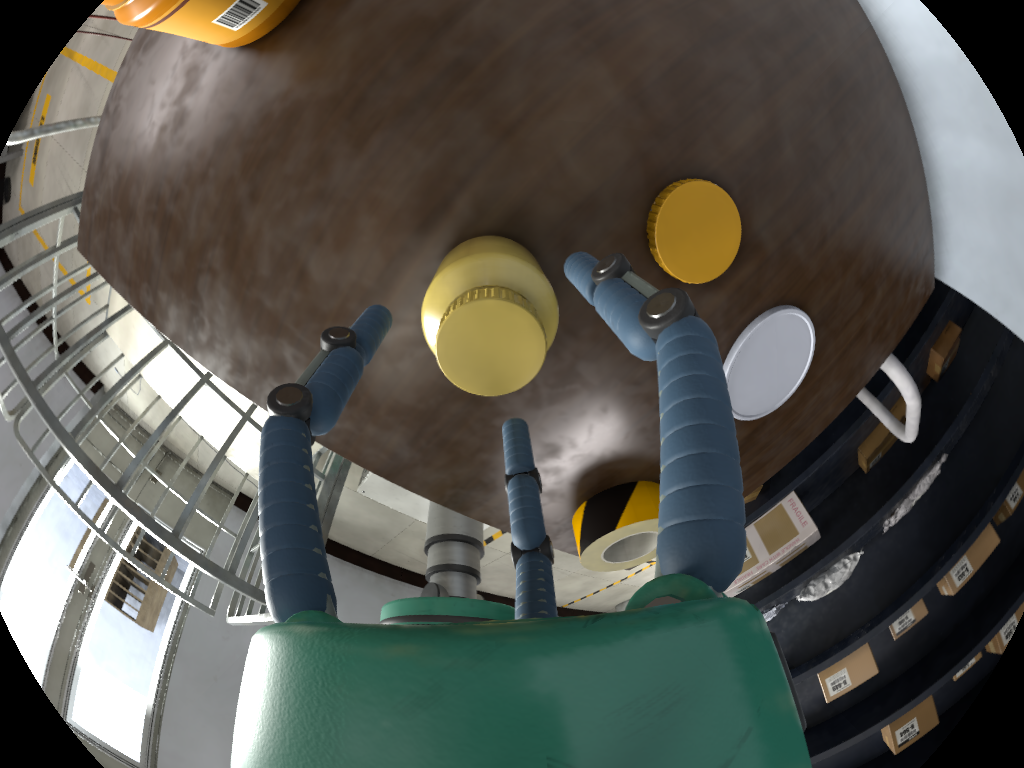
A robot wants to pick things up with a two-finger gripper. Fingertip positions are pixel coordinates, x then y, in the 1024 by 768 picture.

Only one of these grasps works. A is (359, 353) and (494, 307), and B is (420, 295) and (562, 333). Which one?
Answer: B

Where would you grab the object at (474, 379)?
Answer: [[411, 316], [569, 313]]

